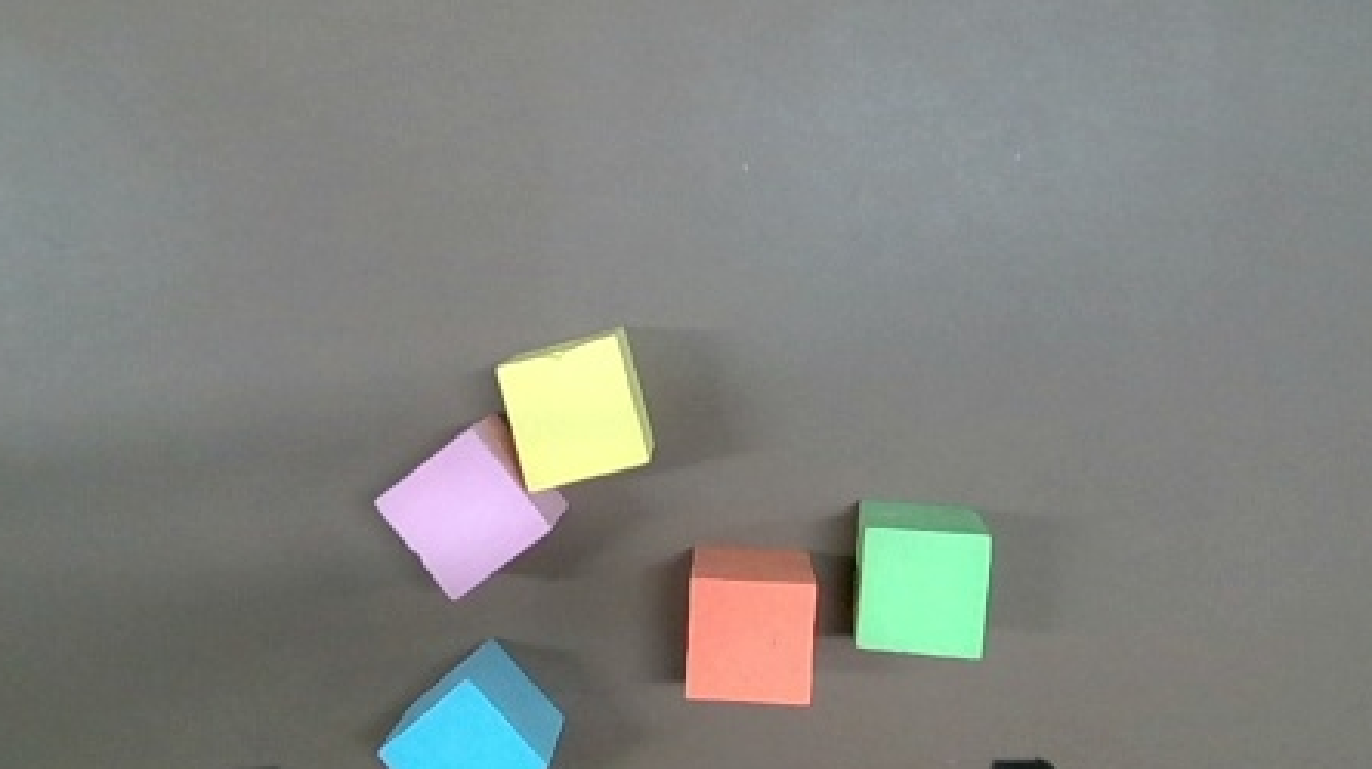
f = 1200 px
Operator: If you read the photo like a line of Hebrew text, does the purple block at (461, 508) come before or after the middle?
A. before
B. after
Robot: B
Operator: If the arm reached for the image centre instead of the green cube at (922, 554), which way would it be off from the green cube at (922, 554), left or right?
A. left
B. right
Robot: A
Operator: Would denying that the orange block at (752, 600) is to the left of the light blue block at (477, 739) be a mistake?
A. yes
B. no
Robot: B
Operator: Which side edge of the image does the light blue block at (477, 739) fail to be nearer to than the orange block at (752, 600), right or left?
A. right
B. left
Robot: A
Operator: Going from the bottom of the image toward the top, which do you get to later: the orange block at (752, 600) or the light blue block at (477, 739)?
A. the light blue block
B. the orange block
Robot: B
Operator: To switch this shot from landscape to portrait, suppose you rotate it a quarter turn to the left, counterclockwise. Would the purple block at (461, 508) then sit above or below the green cube at (922, 554)?
A. below
B. above
Robot: A
